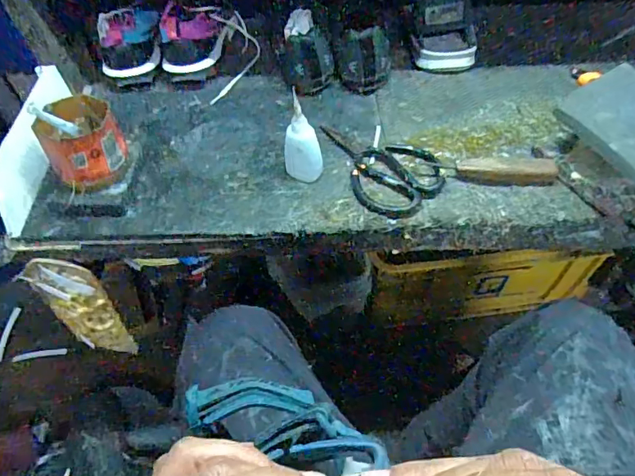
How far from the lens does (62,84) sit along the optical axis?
2.068 feet

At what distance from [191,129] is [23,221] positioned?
225 millimetres

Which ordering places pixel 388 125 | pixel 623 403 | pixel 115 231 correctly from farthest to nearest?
pixel 388 125 → pixel 115 231 → pixel 623 403

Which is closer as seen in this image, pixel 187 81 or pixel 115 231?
pixel 115 231

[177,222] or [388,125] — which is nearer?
[177,222]

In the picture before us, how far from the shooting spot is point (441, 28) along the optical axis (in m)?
0.66

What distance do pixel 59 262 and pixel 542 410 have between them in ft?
1.80

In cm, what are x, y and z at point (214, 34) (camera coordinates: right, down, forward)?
(-14.9, -29.5, 69.8)

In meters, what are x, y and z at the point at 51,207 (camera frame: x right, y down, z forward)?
(-0.302, -0.035, 0.547)

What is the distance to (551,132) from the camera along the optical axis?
1.866 feet

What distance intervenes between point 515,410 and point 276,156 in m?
0.39

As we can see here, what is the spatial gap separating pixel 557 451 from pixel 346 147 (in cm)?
39.3

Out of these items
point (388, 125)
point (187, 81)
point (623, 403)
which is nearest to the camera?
point (623, 403)

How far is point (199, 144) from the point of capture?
615 mm

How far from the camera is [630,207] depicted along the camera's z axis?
1.691 feet

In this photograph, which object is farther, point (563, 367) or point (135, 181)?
point (135, 181)

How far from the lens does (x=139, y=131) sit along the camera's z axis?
24.52 inches

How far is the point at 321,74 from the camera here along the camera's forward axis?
2.125 ft

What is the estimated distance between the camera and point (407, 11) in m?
0.65

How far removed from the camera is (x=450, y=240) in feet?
1.77

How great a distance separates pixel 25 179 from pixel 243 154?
252 millimetres

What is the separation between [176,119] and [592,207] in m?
0.51

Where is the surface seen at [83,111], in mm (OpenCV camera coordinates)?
(-242, -131, 498)
